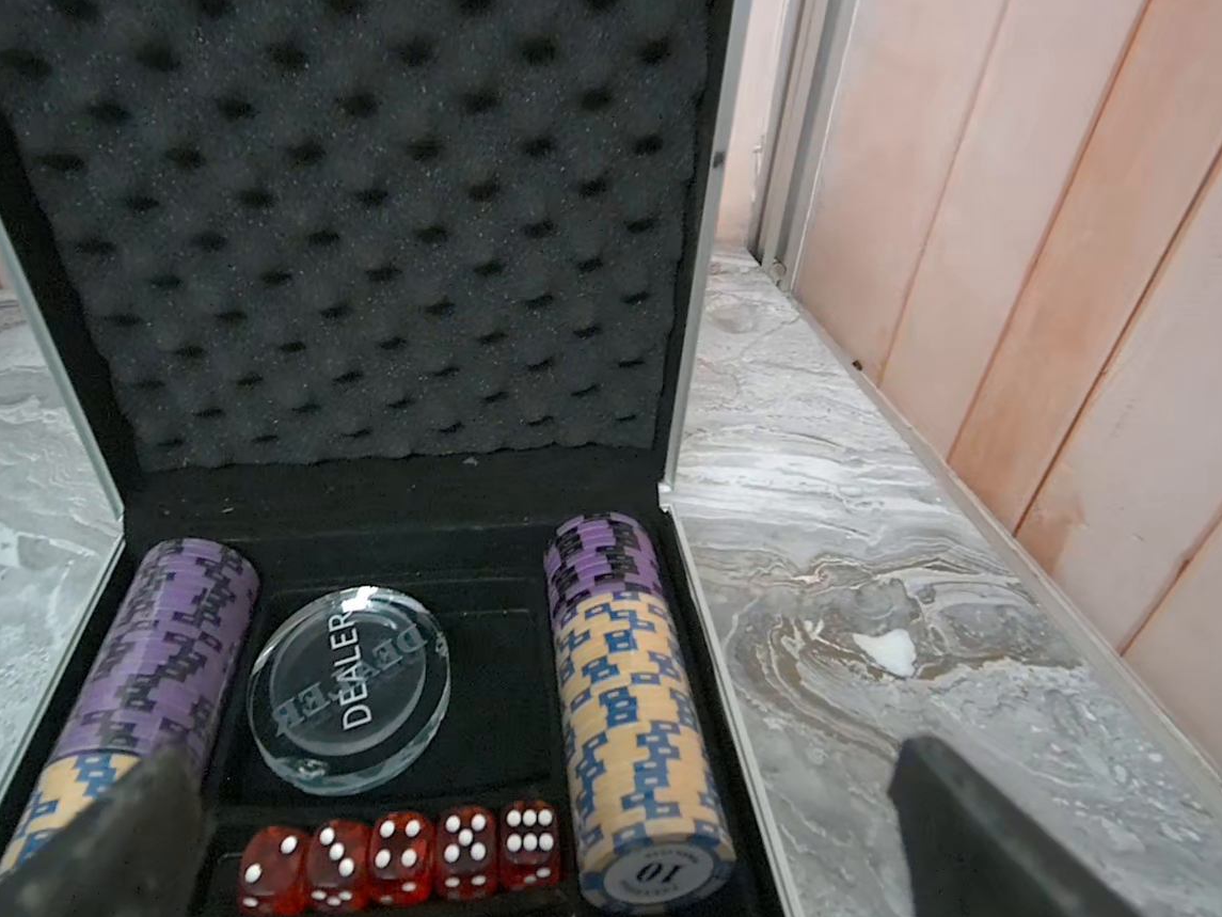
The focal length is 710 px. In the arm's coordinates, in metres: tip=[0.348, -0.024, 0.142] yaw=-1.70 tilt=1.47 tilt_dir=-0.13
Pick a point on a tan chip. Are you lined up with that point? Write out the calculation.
Tan chip: pixel (662, 874)
Spot straight below the gripper: below the picture
Offset right in the picture ≈ 0.026 m
Offset up in the picture ≈ 0.036 m
Picture right, in the arm's axes = (cos(yaw), sin(yaw)) = (cos(-1.70), sin(-1.70)) = (-0.129, -0.992)
Picture up, in the arm's axes = (-sin(yaw), cos(yaw)) = (0.992, -0.129)
Move = offset right · picture right + offset up · picture up = 0.026 · (-0.129, -0.992) + 0.036 · (0.992, -0.129) = (0.032, -0.030) m
New position = tip + move = (0.348, -0.024) + (0.032, -0.030) = (0.380, -0.054) m
Distance to move = √(0.032² + (-0.030)²) = 0.044 m
Lined up (within 0.02 m)? 0.044 ≥ 0.02, so no
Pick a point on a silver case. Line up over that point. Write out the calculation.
Silver case: pixel (729, 74)
Spot straight below the gripper: below the picture
Offset right in the picture ≈ 0.048 m
Offset up in the picture ≈ 0.159 m
Picture right, in the arm's axes = (cos(yaw), sin(yaw)) = (cos(-1.70), sin(-1.70)) = (-0.129, -0.992)
Picture up, in the arm's axes = (-sin(yaw), cos(yaw)) = (0.992, -0.129)
Move = offset right · picture right + offset up · picture up = 0.048 · (-0.129, -0.992) + 0.159 · (0.992, -0.129) = (0.152, -0.068) m
New position = tip + move = (0.348, -0.024) + (0.152, -0.068) = (0.500, -0.092) m
Distance to move = √(0.152² + (-0.068)²) = 0.167 m
Lined up before the move (within 0.02 m)? 0.167 ≥ 0.02, so no
